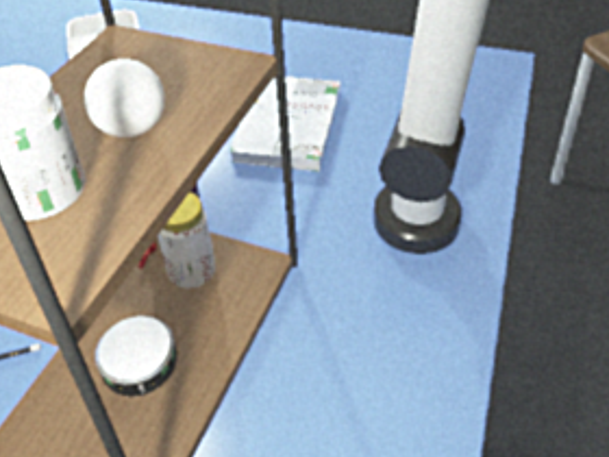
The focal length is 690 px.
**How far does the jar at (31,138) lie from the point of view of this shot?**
480 mm

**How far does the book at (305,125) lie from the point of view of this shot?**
1081 mm

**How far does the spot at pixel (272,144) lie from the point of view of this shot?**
1052 mm

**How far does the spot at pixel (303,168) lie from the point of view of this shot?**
1045 mm

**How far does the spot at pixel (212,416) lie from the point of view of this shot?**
774 mm

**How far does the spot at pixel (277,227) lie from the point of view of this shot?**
967 mm

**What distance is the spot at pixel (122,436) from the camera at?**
752 mm

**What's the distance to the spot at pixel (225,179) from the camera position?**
1037 mm

